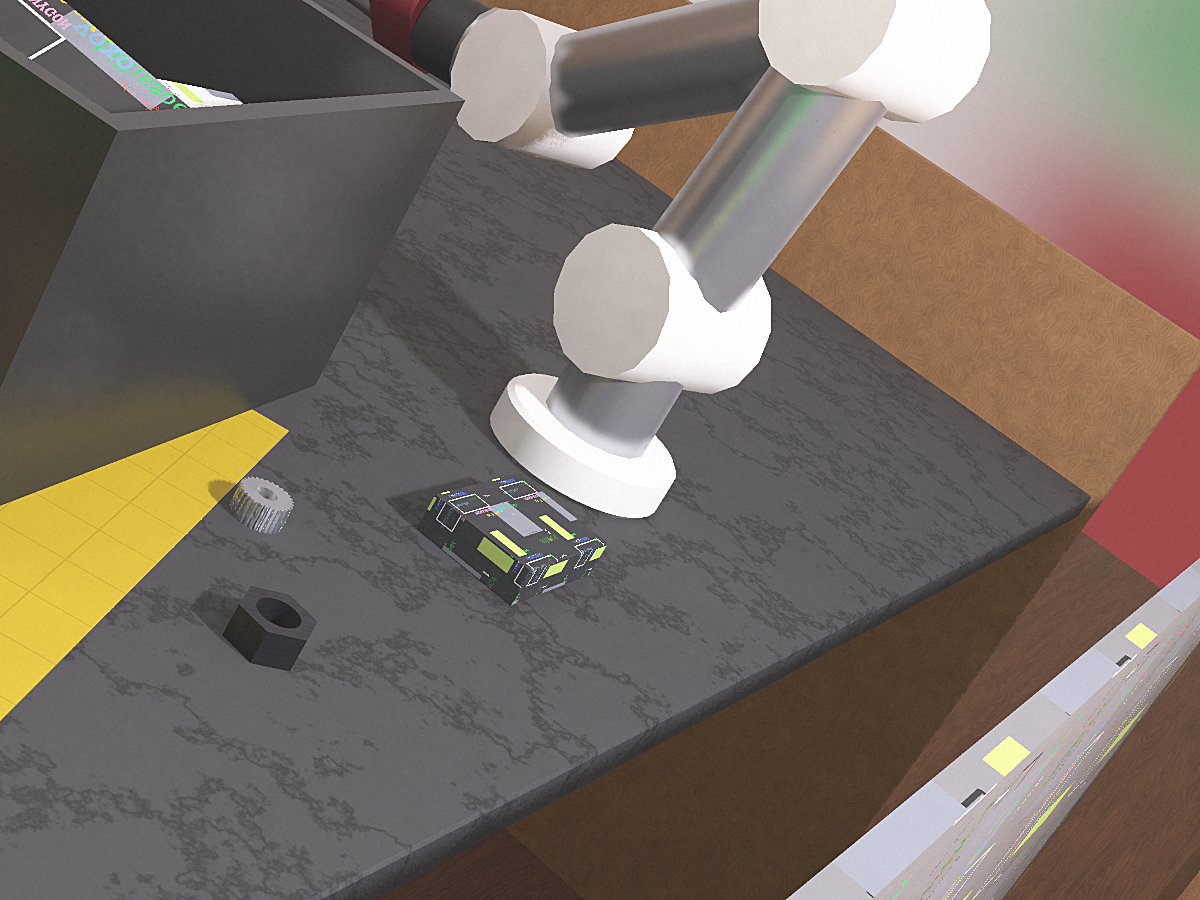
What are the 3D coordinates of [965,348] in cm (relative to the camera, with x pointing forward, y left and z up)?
(213.5, -41.4, 11.5)

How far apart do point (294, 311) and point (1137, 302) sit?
118.2cm

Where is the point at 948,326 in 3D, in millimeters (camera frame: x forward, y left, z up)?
(2141, -396, 140)

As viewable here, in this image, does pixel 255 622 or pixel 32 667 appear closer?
pixel 32 667

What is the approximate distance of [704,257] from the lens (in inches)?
50.13

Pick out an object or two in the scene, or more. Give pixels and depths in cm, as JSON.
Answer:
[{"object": "nut", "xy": [269, 628], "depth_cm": 93.4}, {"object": "box", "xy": [511, 537], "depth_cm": 115.2}]

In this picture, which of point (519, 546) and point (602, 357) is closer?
point (519, 546)

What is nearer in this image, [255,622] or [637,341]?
[255,622]

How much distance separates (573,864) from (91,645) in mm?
1634

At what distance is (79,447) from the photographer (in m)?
0.986

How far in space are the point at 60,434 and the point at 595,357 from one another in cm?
44.0

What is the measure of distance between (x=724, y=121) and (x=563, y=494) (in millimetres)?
1033

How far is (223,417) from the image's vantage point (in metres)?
1.148

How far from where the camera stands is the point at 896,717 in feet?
7.271

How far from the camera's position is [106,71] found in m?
0.988

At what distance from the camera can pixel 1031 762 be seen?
3.121 feet

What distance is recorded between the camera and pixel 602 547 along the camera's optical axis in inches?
47.88

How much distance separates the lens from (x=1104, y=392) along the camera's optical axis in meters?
2.068
